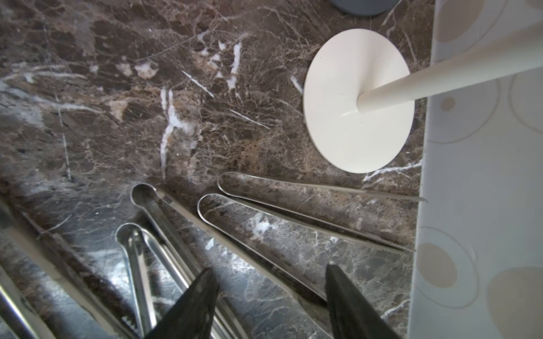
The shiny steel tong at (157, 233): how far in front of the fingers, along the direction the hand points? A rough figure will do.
6cm

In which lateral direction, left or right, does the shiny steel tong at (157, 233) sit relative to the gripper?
left

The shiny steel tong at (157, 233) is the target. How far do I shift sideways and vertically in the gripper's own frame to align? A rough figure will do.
left by 10cm, then down by 3cm

